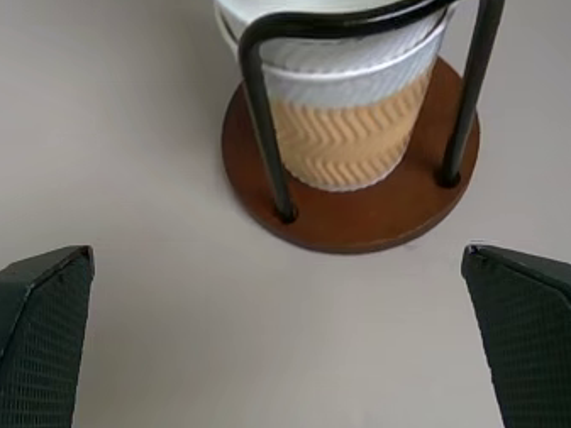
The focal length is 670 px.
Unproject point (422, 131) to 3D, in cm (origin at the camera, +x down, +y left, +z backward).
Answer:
(-3.3, -5.3, -27.0)

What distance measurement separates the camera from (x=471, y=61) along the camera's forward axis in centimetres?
20.4

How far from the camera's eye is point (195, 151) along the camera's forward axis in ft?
0.932

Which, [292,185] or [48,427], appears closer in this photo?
[48,427]

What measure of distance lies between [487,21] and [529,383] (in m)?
0.123

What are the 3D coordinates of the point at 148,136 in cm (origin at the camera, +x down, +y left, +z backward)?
(-3.4, 6.0, -28.9)

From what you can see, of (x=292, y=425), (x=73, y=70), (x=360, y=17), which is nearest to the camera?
(x=360, y=17)

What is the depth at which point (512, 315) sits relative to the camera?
0.310 ft

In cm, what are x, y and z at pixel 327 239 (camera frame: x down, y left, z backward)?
(1.0, -1.5, -25.6)

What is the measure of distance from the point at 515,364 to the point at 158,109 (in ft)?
0.750

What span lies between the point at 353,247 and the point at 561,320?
176mm

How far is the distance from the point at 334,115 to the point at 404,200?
2.50 inches

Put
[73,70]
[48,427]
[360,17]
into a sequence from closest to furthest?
[48,427], [360,17], [73,70]

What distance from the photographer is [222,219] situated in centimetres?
27.1

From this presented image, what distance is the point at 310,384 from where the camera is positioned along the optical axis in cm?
24.2

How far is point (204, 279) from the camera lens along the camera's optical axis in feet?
0.854

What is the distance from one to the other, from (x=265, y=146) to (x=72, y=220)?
0.103m

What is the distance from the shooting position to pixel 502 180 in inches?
10.65

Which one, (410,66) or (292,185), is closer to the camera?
(410,66)

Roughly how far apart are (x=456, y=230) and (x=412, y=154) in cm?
3.4

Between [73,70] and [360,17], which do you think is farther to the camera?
[73,70]

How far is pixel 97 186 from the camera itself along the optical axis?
0.921ft

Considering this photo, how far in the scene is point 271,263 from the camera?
262 millimetres
